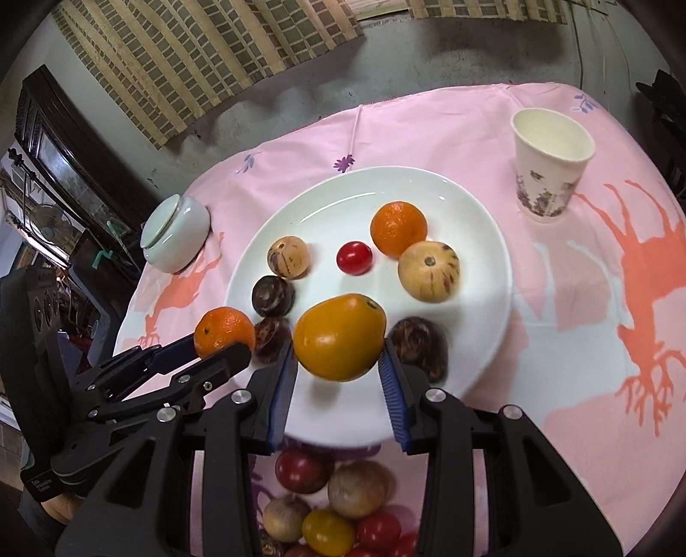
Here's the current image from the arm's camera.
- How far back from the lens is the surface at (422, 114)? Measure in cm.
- around 30.9 centimetres
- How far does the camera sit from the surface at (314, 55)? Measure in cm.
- around 52.5 centimetres
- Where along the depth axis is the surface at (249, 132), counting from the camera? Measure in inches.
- around 34.7 inches
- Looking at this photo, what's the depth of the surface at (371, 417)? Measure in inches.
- around 6.5 inches
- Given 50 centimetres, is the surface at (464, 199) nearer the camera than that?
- yes
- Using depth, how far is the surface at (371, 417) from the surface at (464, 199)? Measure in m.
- around 0.188 metres
